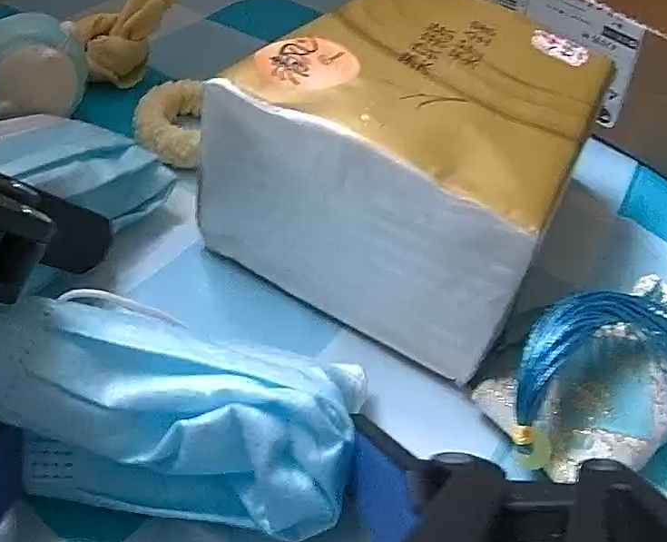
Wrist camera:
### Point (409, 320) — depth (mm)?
182

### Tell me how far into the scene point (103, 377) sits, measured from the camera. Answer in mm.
119

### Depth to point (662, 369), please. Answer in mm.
173

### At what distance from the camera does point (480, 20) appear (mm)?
227

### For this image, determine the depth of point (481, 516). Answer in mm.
85

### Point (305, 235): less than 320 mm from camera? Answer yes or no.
yes

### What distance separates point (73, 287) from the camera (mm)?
189

